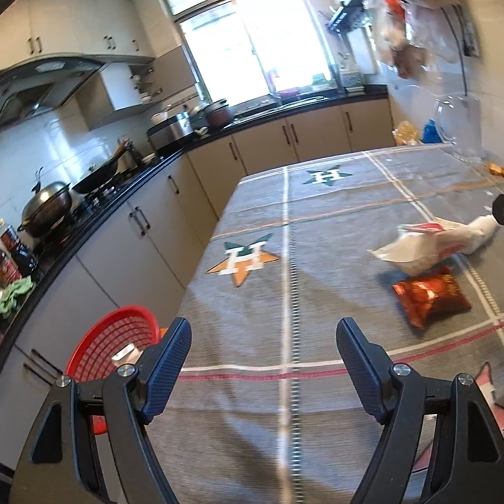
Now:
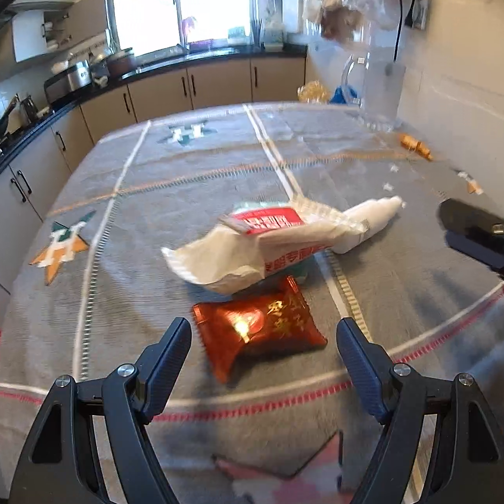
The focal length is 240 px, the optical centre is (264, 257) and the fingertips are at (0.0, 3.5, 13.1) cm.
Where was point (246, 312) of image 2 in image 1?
[431, 282]
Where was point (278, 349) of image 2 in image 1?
[448, 307]
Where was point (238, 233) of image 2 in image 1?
[423, 233]
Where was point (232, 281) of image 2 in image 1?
[424, 261]
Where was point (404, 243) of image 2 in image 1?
out of view
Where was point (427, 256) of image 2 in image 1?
out of view
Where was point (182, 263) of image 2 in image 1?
[384, 257]
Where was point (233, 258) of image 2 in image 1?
[422, 248]
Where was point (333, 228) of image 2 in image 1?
[467, 232]
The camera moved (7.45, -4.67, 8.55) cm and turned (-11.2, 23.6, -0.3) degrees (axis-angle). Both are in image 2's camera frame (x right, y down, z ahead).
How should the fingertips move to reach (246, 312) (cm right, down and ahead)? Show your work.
Match in image 1: (431, 282)
Lens distortion: too large to triangulate
Depth by eye ≈ 13.0 cm
Right of the camera = (x - centre x) · depth / focal length = (246 - 264) · 13.0 / 240 = -1.0 cm
Down from the camera = (y - centre y) · depth / focal length = (312 - 257) · 13.0 / 240 = 3.0 cm
Offset = (right, down, depth) - fingertips = (-1.0, 3.0, 13.0) - (0.0, 3.5, 13.1) = (-1.0, -0.5, -0.1) cm
Is that point where the fingertips would close? yes
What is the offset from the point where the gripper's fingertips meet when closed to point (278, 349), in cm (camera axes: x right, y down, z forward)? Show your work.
Match in image 1: (448, 307)
Lens distortion: too large to triangulate
Depth by eye ≈ 13.2 cm
Right of the camera ≈ 0.8 cm
Down from the camera ≈ 5.3 cm
Offset = (right, down, depth) - fingertips = (0.8, 5.3, 13.2) - (0.0, 3.5, 13.1) = (0.8, 1.8, 0.1) cm
Is that point where the fingertips would close? no
